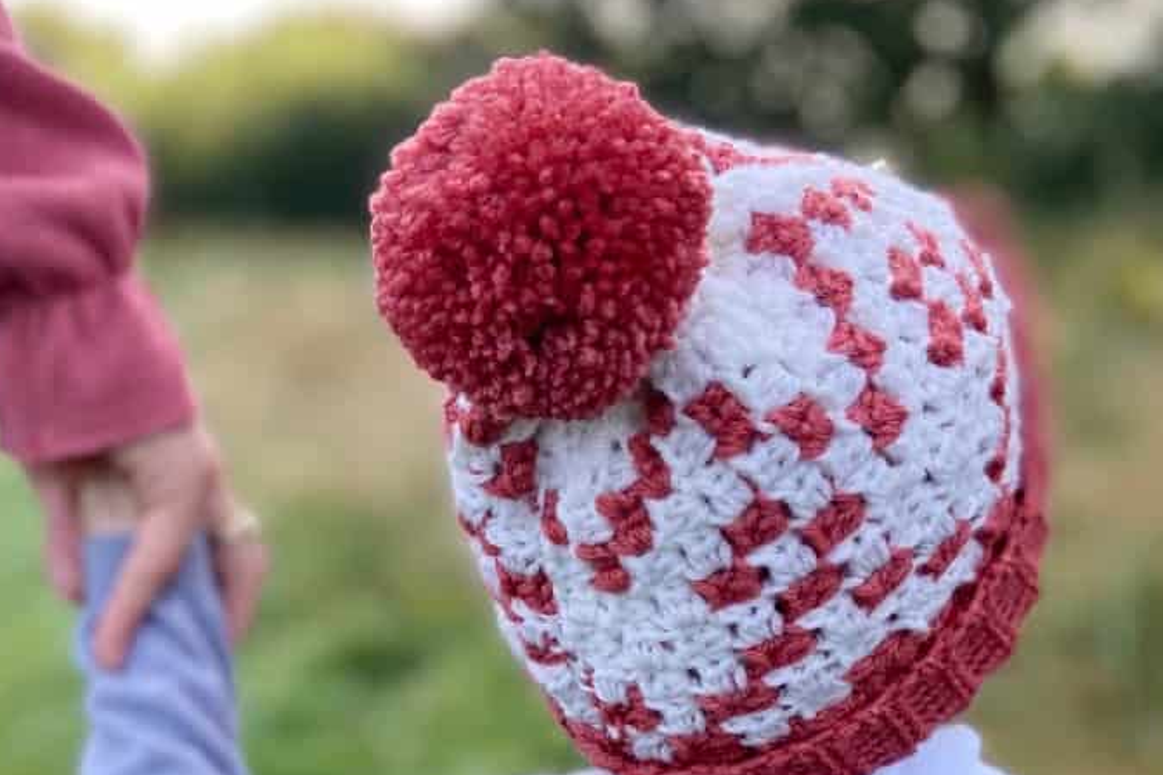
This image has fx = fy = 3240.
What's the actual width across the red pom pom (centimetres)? 9.7cm
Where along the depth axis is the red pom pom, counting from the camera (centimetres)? 95.0cm
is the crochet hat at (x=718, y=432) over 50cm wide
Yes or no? no
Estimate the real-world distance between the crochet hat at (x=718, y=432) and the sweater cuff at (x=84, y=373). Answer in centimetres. 31.5cm
